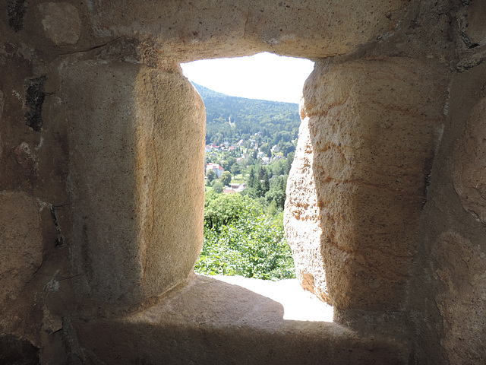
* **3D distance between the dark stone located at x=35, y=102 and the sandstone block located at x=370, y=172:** 77 cm
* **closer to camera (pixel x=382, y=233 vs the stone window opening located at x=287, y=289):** Pixel x=382, y=233
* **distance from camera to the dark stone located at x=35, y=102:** 95 cm
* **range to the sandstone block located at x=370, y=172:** 93 cm
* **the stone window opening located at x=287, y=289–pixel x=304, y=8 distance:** 73 cm
